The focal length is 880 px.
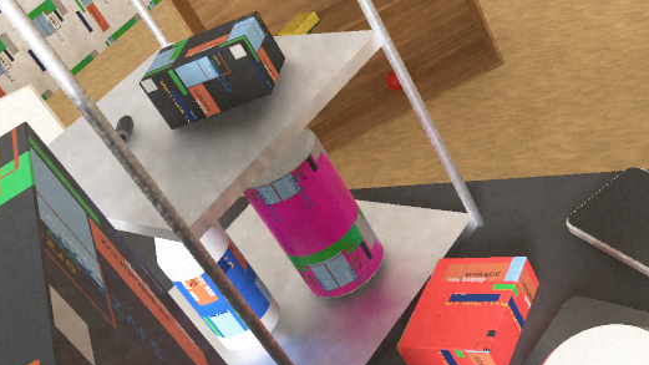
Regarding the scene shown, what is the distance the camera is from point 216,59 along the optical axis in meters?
0.58

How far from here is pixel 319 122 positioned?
104.25 inches

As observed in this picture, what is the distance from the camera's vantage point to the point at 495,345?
535mm

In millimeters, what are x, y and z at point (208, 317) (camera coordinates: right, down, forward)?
(-86, 100, 664)

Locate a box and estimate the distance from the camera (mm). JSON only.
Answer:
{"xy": [213, 71], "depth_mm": 582}

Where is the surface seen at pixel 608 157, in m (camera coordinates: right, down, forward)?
(0.623, -0.055, 1.874)

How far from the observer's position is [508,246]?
63.6cm

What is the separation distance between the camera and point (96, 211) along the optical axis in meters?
0.39

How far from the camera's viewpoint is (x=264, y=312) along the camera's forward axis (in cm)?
67.4

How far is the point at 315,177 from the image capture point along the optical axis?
0.62m

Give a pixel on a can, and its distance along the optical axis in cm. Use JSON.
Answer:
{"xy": [317, 219], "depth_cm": 62.7}

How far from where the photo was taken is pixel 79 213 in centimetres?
34.9
